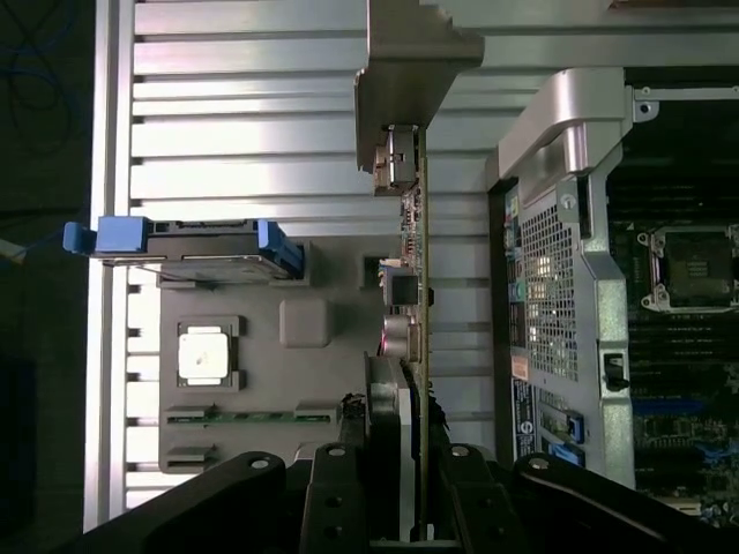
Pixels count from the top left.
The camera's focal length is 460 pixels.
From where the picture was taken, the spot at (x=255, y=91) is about 429 millimeters away.
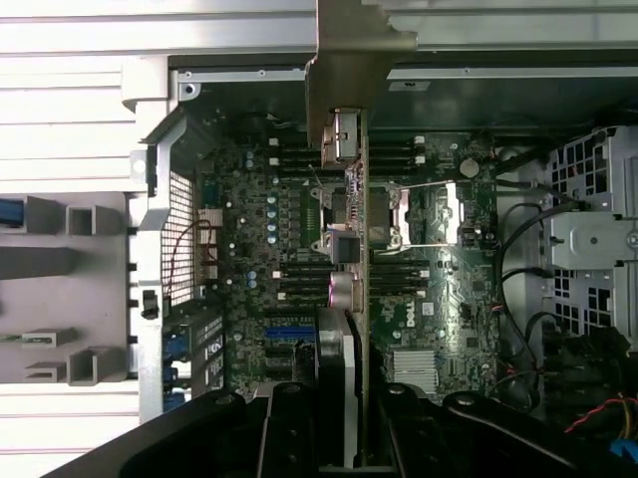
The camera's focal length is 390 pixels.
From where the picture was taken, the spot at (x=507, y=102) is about 322 millimeters away.
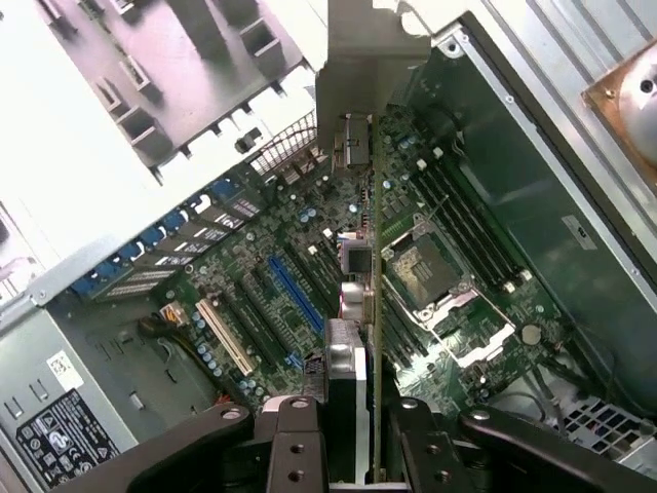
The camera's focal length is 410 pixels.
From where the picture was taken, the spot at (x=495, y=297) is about 404 millimeters away.
